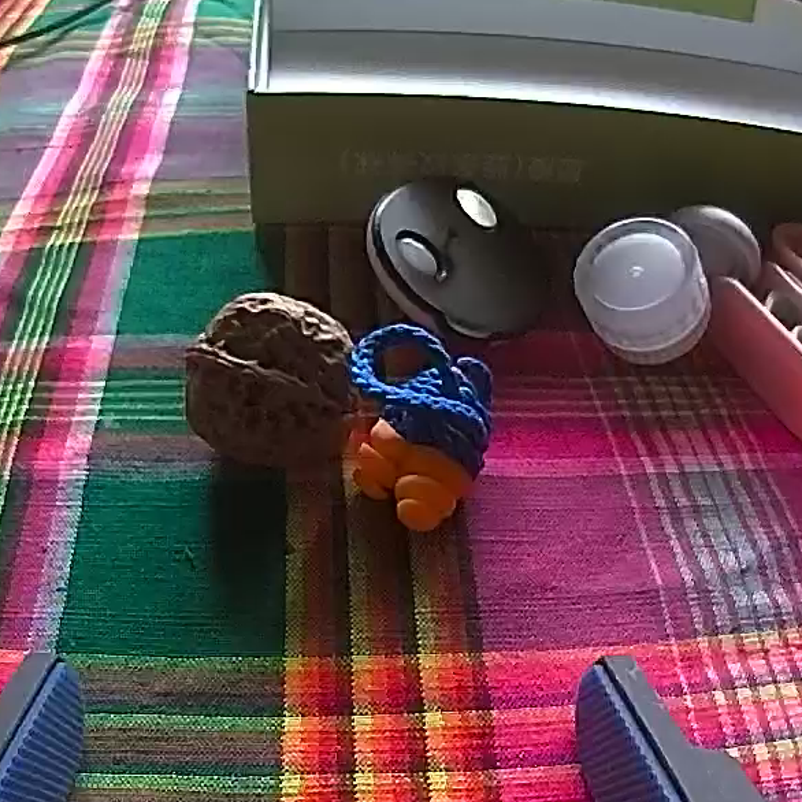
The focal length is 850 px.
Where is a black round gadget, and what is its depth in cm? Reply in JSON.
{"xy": [448, 256], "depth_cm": 16.6}
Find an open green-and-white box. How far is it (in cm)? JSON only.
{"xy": [605, 126], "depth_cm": 18.2}
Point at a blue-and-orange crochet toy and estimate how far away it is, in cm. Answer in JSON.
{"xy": [420, 414], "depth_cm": 13.4}
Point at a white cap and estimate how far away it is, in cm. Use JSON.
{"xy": [639, 283], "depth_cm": 16.1}
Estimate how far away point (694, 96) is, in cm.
27.3
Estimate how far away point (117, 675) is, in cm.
12.5
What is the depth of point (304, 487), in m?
0.150
